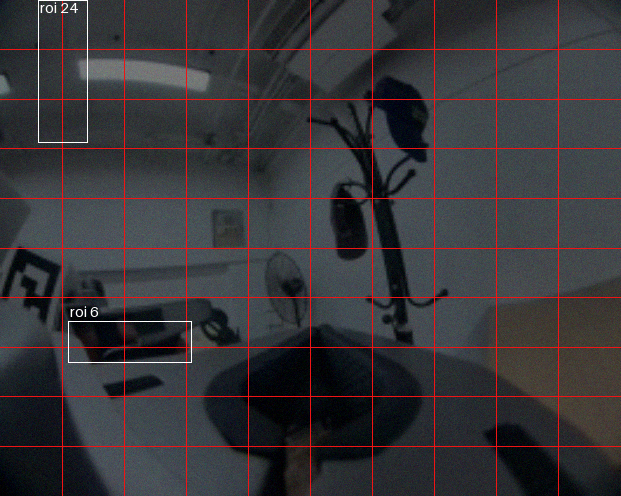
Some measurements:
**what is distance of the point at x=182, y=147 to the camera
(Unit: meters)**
Roughly 2.04 metres

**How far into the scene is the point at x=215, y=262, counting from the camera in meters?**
Roughly 2.27 metres

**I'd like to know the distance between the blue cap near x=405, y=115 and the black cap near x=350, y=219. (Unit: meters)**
Roughly 0.44 metres

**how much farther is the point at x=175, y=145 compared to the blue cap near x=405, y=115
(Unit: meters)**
Roughly 1.59 metres

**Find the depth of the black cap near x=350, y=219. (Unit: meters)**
Roughly 0.72 metres

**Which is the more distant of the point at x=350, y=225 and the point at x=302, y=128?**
The point at x=302, y=128

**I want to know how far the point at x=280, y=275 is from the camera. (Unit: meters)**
Roughly 2.02 metres

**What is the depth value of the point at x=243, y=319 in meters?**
Roughly 2.38 metres

